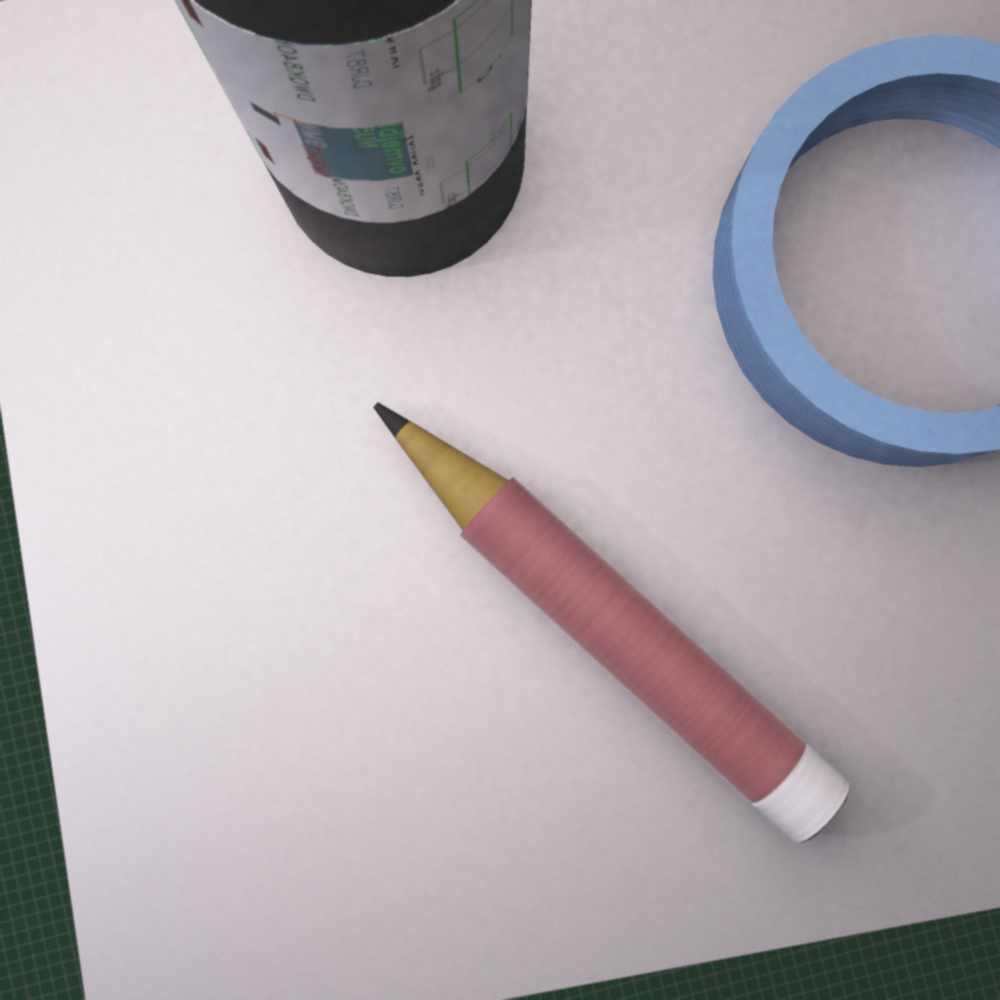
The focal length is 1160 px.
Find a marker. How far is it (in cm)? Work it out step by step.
Pixel: (630, 637)
Edges: (374, 405), (831, 821)
Size in the image = √((831 − 374)² + (821 − 405)²) = 618 px
True size ≈ 13.5 cm
Distance from the camera = focal length × true size ÷ size in the image = 1160 × 13.5 ÷ 618 = 25.3 cm
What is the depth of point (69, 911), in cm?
149.7
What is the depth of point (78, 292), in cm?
27.7
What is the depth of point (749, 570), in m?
0.27
